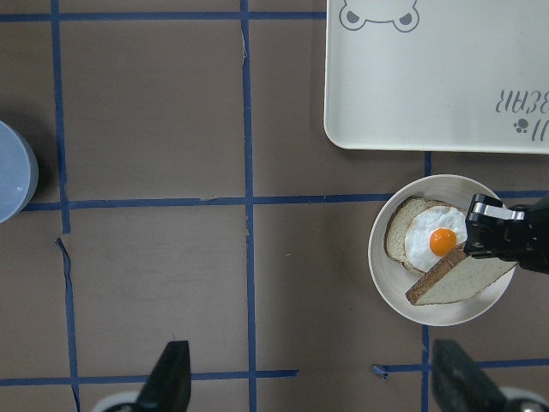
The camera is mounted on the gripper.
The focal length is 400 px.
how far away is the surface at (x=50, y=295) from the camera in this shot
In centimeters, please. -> 52.7
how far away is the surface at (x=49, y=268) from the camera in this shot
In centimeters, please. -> 52.4
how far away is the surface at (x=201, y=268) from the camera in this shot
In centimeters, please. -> 53.2
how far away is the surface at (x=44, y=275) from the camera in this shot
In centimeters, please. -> 52.5
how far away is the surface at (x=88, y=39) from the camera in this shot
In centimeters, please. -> 50.7
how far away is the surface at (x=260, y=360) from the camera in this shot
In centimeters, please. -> 54.3
